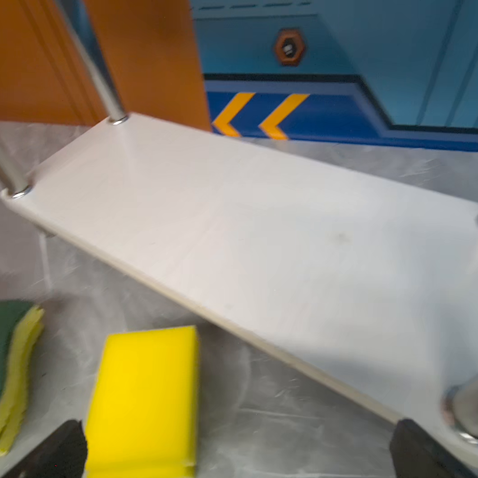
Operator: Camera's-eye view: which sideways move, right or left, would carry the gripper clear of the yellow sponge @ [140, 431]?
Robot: right
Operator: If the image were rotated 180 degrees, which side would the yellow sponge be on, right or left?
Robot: right
